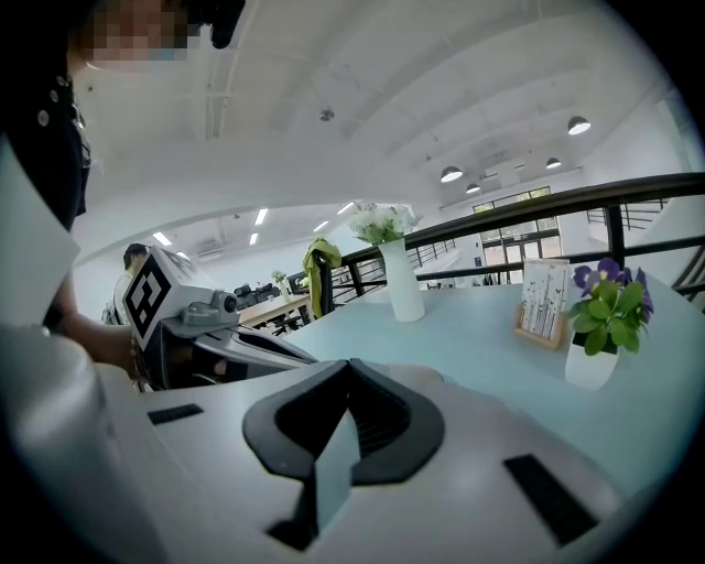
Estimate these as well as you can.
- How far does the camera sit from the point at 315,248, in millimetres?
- 1116 millimetres.
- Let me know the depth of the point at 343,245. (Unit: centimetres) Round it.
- 483 centimetres.
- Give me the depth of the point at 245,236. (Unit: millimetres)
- 4094 millimetres.
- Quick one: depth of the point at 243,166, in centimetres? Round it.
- 195 centimetres.
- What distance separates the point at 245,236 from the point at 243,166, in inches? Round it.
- 102 inches.
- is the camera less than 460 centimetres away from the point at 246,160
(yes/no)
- Yes.
